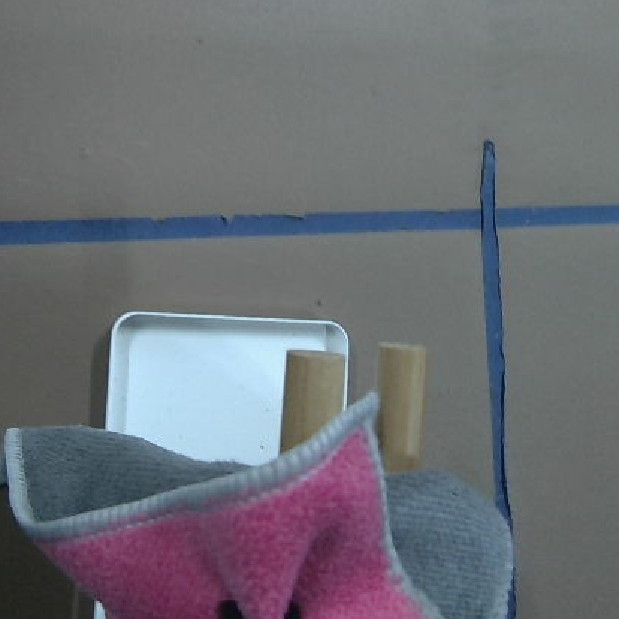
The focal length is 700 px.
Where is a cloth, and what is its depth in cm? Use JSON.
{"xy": [178, 540], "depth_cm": 13.7}
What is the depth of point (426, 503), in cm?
17.4
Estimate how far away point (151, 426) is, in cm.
29.8
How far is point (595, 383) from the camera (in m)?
0.36
